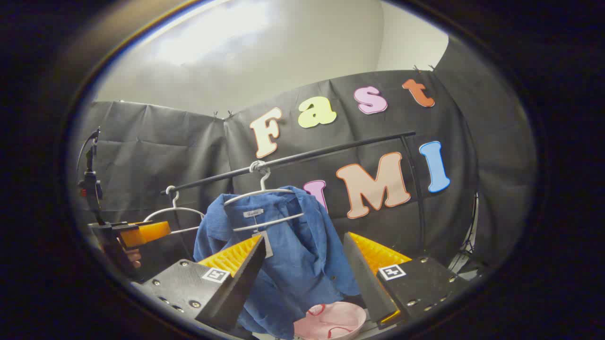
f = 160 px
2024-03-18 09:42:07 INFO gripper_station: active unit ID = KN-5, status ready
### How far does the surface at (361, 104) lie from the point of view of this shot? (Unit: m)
0.781 metres

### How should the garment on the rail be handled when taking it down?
Lift the hanger's hook clear of the rail first, without tugging on the fabric.

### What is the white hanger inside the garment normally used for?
hanging up clothes

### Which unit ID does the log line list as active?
KN-5

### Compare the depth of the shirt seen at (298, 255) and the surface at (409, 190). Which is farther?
the surface at (409, 190)

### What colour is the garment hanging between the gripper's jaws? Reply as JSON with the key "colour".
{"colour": "blue"}

